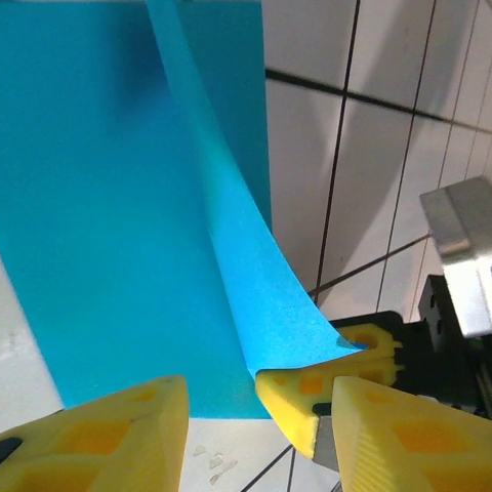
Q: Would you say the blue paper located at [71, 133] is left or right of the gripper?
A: Left.
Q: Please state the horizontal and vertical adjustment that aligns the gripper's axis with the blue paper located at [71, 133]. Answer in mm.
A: Left: 45 mm / up: 54 mm.
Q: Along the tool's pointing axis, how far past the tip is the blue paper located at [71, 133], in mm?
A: Around 29 mm.
